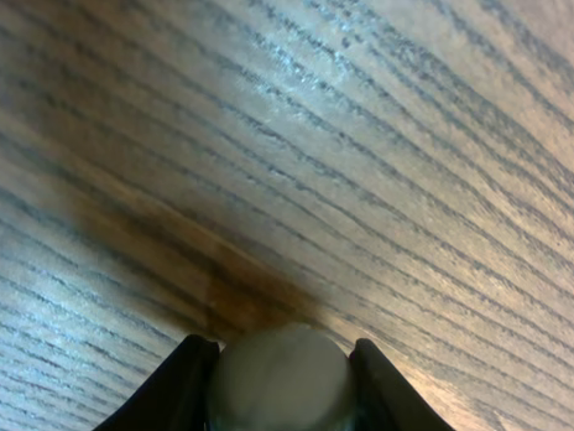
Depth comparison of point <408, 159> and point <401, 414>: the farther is point <408, 159>.
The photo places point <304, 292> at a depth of 10.6 centimetres.
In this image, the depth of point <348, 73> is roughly 8.6 centimetres.
